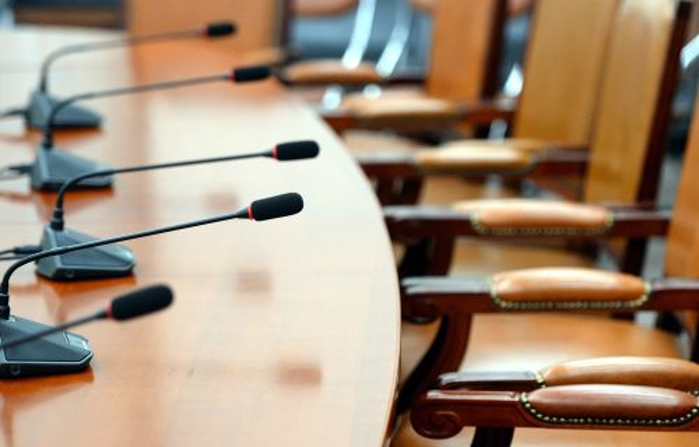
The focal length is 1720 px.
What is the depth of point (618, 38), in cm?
303.0
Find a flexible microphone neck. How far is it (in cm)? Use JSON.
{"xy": [274, 152], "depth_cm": 224.5}
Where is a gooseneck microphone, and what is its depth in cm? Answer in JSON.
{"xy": [123, 254], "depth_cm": 220.1}
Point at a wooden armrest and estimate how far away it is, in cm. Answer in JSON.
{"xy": [526, 220], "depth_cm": 266.3}
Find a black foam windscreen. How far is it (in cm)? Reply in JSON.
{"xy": [140, 302], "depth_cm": 169.5}
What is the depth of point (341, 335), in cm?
201.4
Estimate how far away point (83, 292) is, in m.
2.131
